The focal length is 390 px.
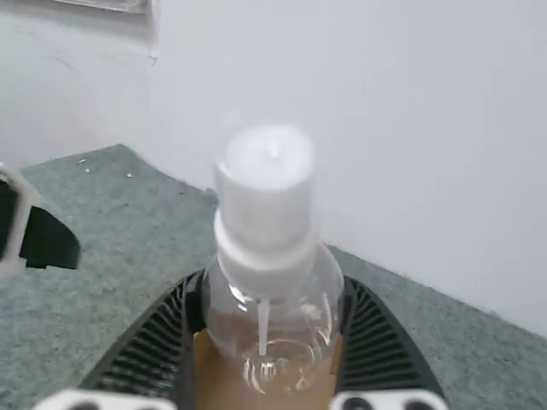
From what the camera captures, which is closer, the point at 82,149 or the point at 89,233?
the point at 89,233

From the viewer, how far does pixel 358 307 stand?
108 mm

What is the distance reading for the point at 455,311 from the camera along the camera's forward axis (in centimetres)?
41.5

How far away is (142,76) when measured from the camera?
578 millimetres

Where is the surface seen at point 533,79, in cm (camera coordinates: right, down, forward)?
(22.3, -10.5, 32.8)

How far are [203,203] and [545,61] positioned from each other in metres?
0.42

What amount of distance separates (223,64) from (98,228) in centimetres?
26.1

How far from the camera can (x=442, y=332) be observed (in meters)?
0.38

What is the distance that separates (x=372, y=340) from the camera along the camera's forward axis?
93mm

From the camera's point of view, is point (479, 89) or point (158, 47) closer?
point (479, 89)

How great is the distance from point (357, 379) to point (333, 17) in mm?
383

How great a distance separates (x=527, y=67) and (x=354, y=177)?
7.70 inches

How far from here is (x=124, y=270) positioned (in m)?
0.43

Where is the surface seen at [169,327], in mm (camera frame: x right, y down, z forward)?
(-25, 31, 97)

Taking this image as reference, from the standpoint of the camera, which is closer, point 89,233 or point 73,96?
point 89,233

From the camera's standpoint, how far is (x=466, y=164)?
386mm

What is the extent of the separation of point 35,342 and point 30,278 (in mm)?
92

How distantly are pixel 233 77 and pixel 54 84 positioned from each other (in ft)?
1.25

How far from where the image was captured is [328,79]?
42.7 cm

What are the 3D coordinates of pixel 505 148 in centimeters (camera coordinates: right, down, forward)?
(21.8, -5.2, 36.1)

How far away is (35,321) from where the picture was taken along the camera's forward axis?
0.36 metres
